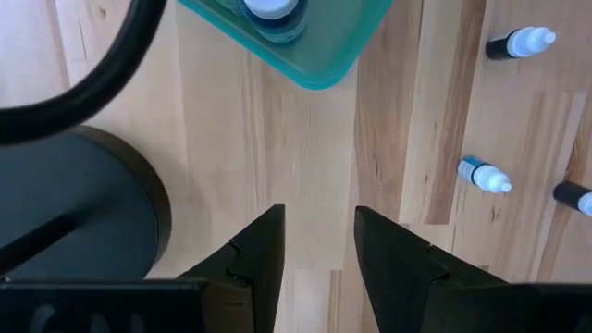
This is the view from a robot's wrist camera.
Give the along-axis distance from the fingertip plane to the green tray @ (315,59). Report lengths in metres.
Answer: about 0.144 metres
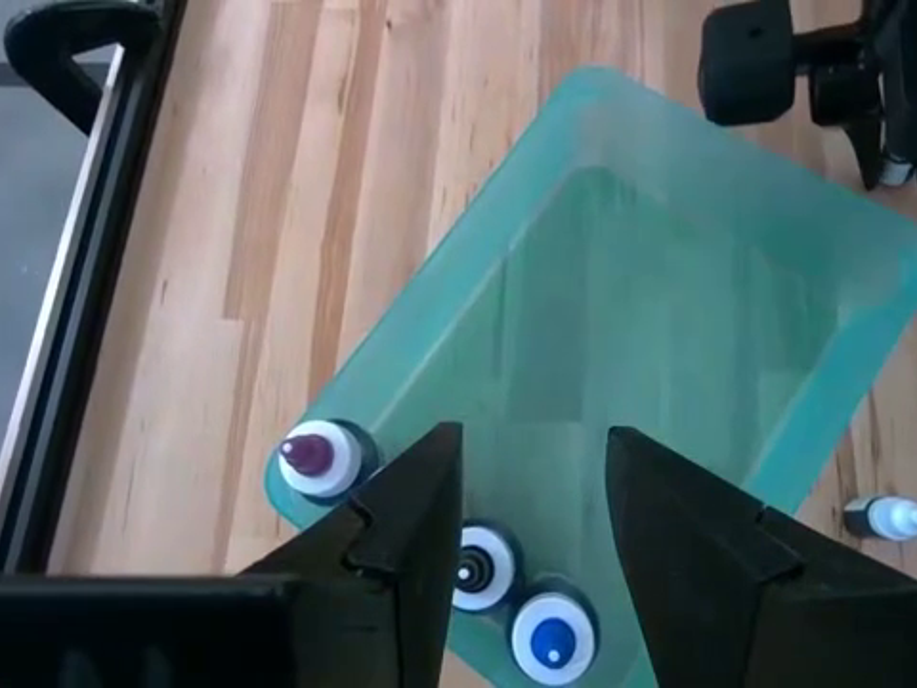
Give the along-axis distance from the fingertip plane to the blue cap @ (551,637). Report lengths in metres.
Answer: about 0.064 metres
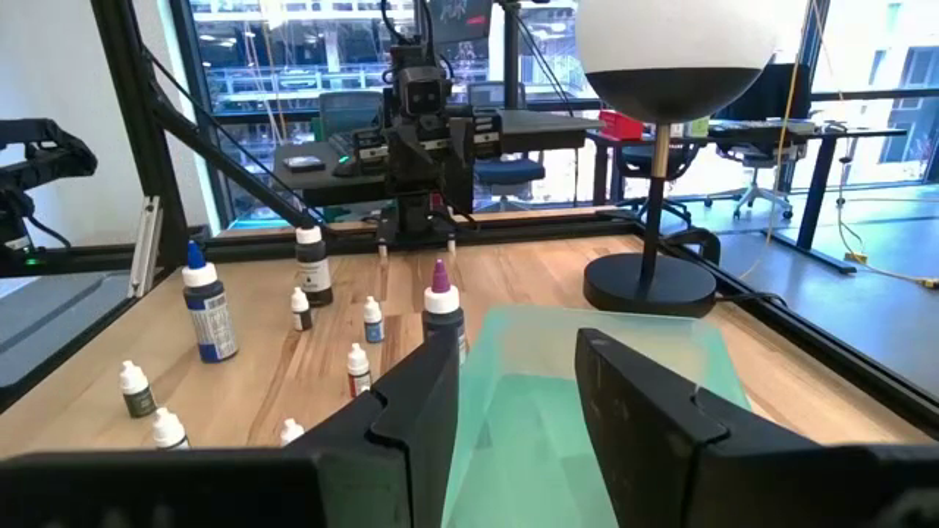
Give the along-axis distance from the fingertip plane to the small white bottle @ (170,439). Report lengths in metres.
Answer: about 0.167 metres
